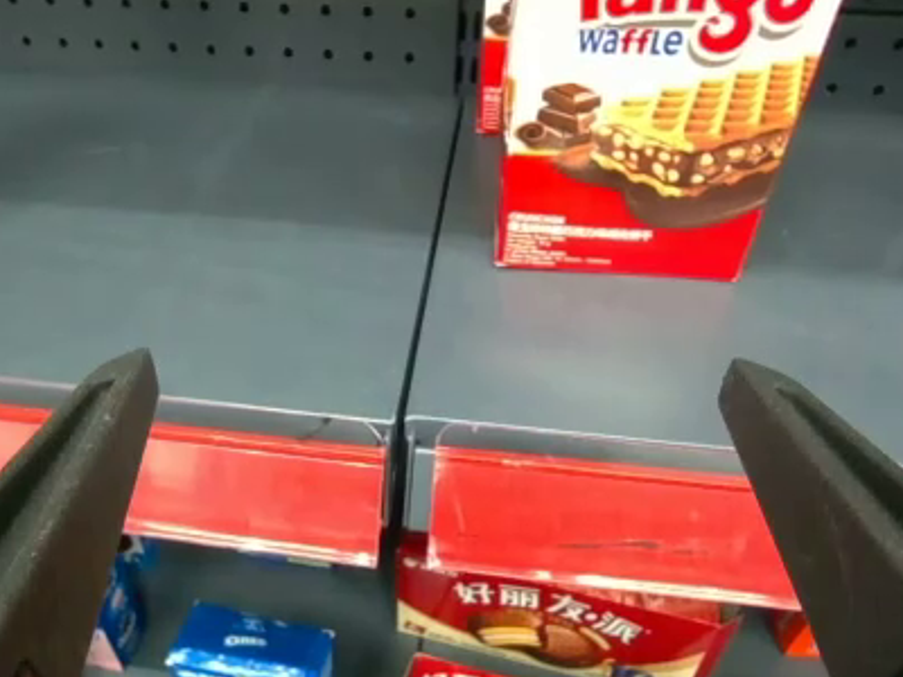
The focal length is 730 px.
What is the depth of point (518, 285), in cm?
30.5
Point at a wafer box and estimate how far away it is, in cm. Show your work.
Location: (658, 82)
Edge pixels: (510, 121), (791, 137)
Size in the image = √((791 − 510)² + (137 − 121)²) = 281 px
True size ≈ 10.3 cm
Depth = focal length × true size ÷ size in the image = 730 × 10.3 ÷ 281 = 26.8 cm
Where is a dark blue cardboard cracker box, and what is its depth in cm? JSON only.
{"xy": [251, 662], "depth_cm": 48.9}
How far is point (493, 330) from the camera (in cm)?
28.3
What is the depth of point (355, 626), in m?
0.64
